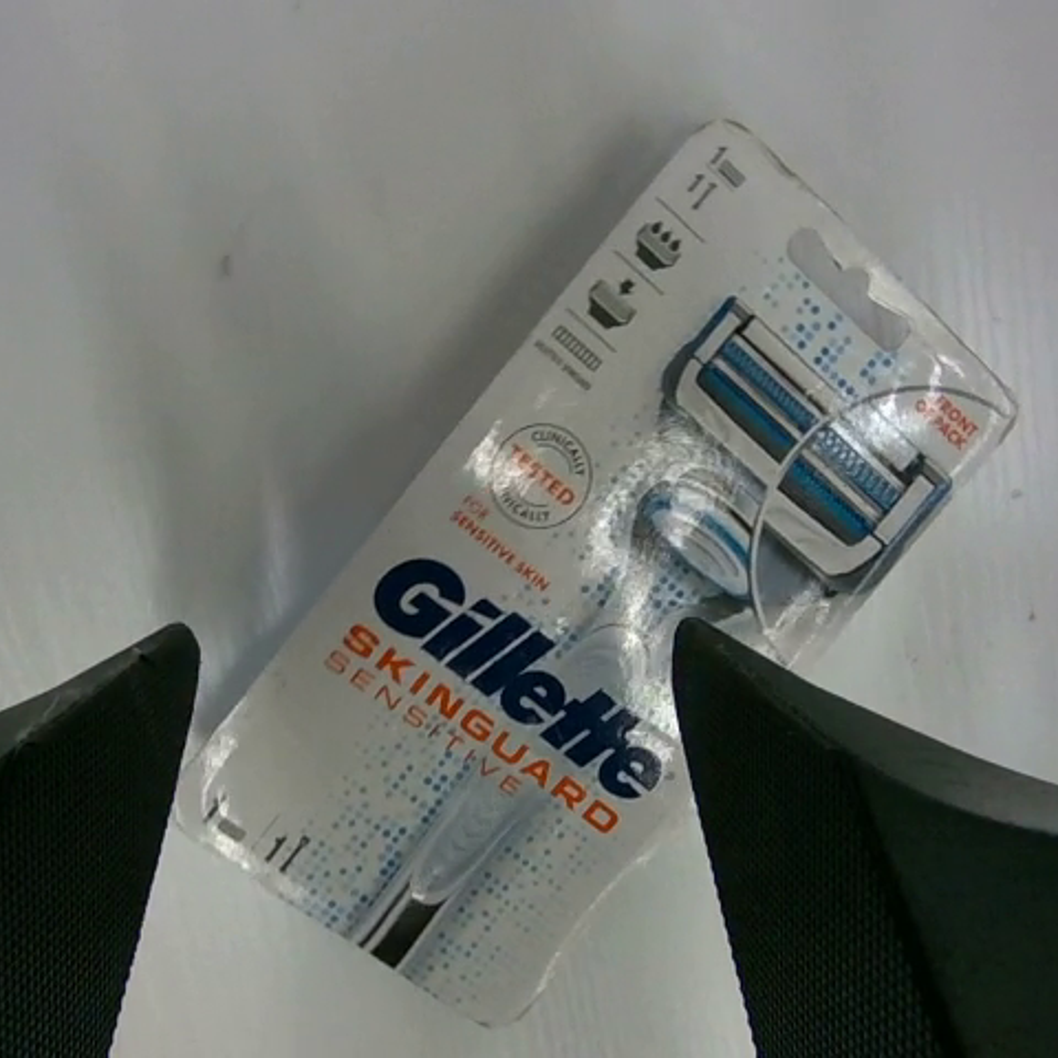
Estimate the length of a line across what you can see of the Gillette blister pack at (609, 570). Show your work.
Real span: about 20.1 cm
Edges: (317, 920), (871, 257)
Apparent span = sqrt((871 - 317)^2 + (920 - 257)^2) = 864 px
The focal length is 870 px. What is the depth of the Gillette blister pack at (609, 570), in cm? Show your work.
Distance = focal length * real span / apparent span = 870 * 20.1 / 864 = 20.2 cm
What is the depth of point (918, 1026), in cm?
7.5
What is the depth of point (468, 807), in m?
0.21
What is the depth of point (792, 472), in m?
0.20
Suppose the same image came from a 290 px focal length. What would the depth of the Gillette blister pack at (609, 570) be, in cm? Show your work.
Distance = focal length * real span / apparent span = 290 * 20.1 / 864 = 6.7 cm
